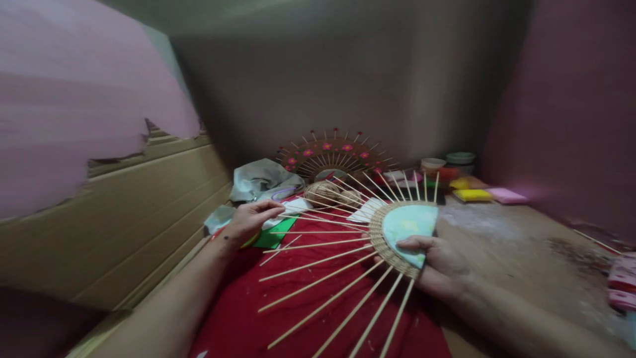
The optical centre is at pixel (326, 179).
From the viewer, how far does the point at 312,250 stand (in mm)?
299

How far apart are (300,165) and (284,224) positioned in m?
0.27

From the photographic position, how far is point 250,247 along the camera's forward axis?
322 mm

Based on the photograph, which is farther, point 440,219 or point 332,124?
point 332,124

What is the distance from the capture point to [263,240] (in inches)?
13.19

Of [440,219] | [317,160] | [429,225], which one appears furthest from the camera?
[317,160]

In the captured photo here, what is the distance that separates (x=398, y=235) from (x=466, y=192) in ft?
0.92

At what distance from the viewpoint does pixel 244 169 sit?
1.580 ft

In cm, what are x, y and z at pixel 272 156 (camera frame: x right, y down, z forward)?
(-18.5, -10.2, 53.7)

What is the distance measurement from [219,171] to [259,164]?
11.3cm

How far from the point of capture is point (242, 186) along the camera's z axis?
459 mm

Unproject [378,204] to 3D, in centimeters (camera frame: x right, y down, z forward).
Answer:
(13.5, 9.1, 41.2)

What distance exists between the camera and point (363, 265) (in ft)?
0.81

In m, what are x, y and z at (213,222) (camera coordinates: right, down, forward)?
(-0.266, 0.137, 0.372)

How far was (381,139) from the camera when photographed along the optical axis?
0.49 m

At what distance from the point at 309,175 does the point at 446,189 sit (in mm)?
407

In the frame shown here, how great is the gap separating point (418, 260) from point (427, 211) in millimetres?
111

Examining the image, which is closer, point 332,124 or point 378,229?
point 378,229

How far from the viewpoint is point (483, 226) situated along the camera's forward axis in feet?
0.96

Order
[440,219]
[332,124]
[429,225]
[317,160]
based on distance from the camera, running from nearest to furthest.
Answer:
[429,225] < [440,219] < [332,124] < [317,160]

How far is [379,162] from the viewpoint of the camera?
1.719 ft

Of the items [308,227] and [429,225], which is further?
[308,227]

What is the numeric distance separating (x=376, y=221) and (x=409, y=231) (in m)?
0.05
